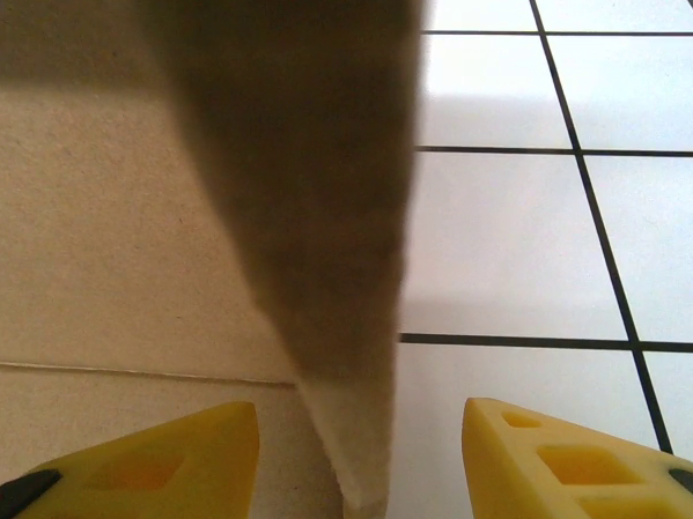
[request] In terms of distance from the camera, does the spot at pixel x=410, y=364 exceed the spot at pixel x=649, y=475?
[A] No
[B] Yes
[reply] [B]
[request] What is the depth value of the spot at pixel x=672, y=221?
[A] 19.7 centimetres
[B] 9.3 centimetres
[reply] [A]
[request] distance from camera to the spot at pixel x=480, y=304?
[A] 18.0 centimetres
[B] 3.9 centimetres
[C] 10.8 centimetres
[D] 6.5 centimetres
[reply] [A]
